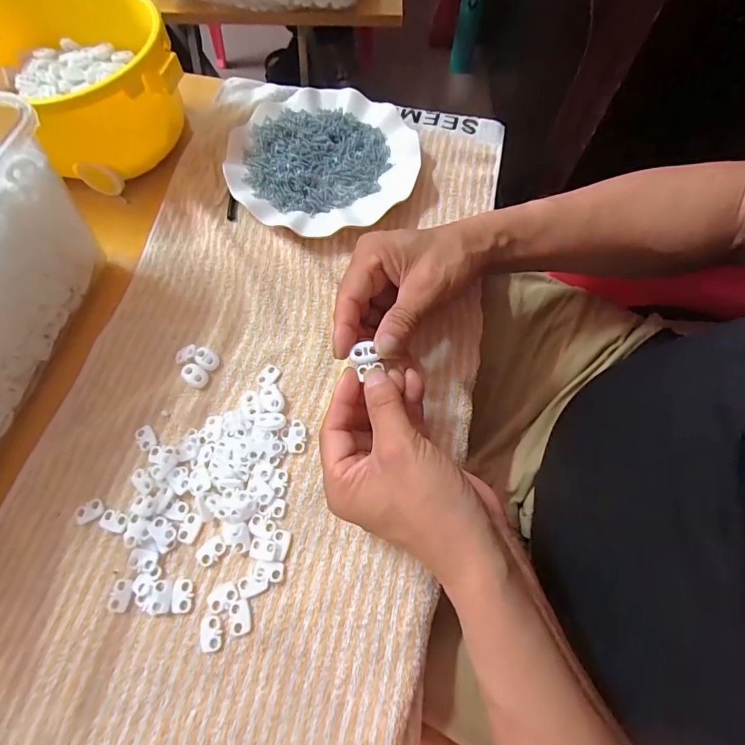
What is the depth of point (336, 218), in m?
0.408
